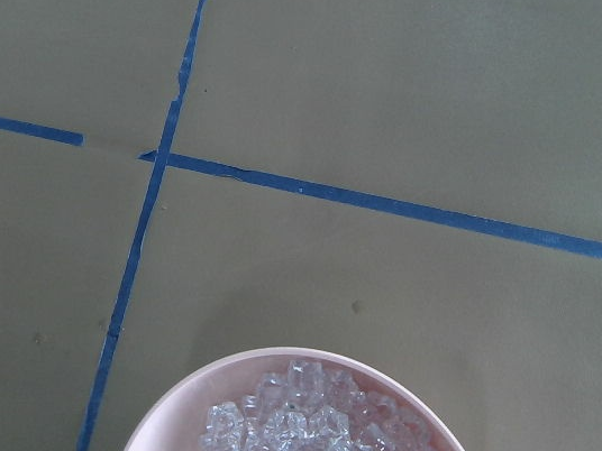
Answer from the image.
Operator: What's the distance from my viewpoint to the point at (377,422)? (Unit: millimetres) Answer in JSON.
Robot: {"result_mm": 305}
Operator: Tell me how far it is between the point at (395,298) and the ice seen at (306,433). (Unit: millimetres) Answer in JSON.
Robot: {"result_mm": 103}
Operator: Which object, the point at (245,297) or the ice seen at (306,433), has more distance to the camera? Answer in JSON.
Robot: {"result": "point at (245,297)"}
